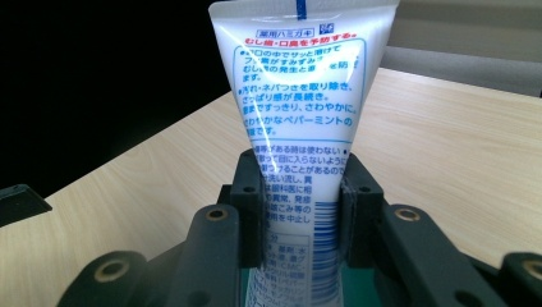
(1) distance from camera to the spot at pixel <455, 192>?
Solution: It's roughly 23.4cm from the lens.
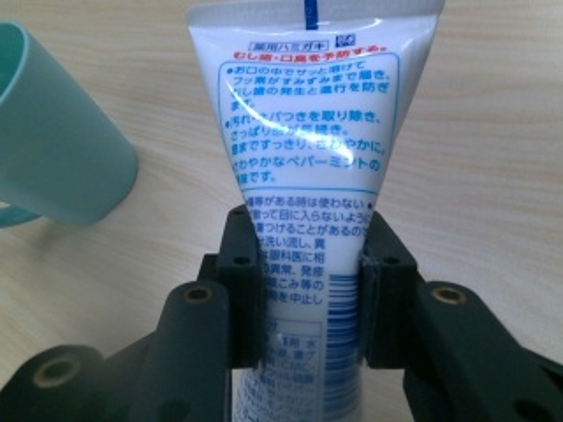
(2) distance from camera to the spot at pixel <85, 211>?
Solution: It's roughly 23.7cm from the lens.
